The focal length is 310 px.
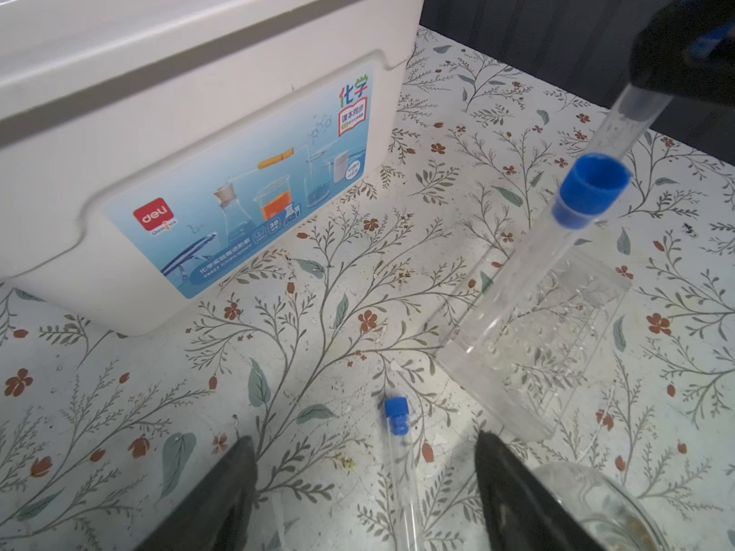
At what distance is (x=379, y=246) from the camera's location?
27.8cm

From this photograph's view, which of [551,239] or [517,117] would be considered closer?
[551,239]

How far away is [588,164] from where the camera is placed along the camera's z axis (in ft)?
0.317

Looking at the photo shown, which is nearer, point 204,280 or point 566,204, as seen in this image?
point 566,204

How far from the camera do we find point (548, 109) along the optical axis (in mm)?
389

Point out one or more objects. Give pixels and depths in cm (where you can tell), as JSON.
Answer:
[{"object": "clear rack", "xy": [541, 334]}, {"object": "standing tube", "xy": [591, 191], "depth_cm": 9.1}]

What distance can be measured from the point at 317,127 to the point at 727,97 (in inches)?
7.43

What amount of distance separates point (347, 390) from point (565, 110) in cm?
41.3

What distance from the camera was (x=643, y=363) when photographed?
236 millimetres

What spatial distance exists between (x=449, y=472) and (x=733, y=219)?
37.4cm

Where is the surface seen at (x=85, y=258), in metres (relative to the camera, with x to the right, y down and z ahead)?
(-0.138, -0.008, 0.151)

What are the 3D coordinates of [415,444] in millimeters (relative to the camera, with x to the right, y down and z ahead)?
(32, 104, 204)

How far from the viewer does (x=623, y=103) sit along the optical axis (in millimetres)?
111

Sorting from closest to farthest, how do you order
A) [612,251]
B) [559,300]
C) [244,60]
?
[244,60] → [559,300] → [612,251]

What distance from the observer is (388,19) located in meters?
0.193

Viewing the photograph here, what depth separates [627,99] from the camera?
11.0 cm

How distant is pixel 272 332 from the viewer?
235 millimetres

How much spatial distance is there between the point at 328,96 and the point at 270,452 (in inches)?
8.52
